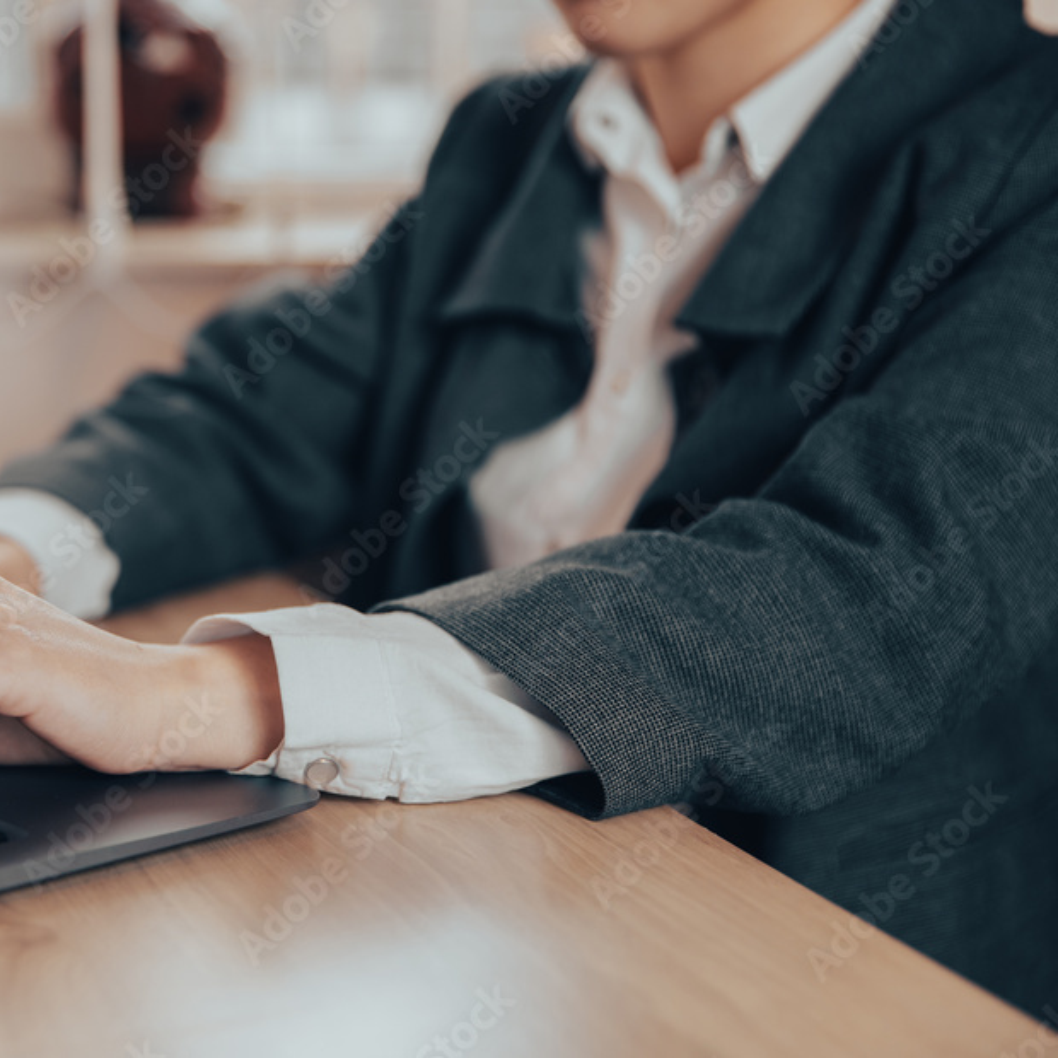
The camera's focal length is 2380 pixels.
Pixel (1007, 331) or pixel (651, 5), farther from camera? pixel (651, 5)
How far is the white shirt cuff @ (395, 709) from where the picture was taken? (Unit: centimeters) 69.5
Give the depth of pixel (1014, 814) relative to the camera. (Unit: centimeters) 87.1
Report the depth value at pixel (1040, 104). (Unit: centimeters) 85.0
Straight-line distance, the white shirt cuff @ (395, 709) to pixel (651, 5)? (Unit: centimeters) 38.9
What's the spatial distance between pixel (1014, 814) and pixel (1007, 331)? (Unit: centimeters) 19.9
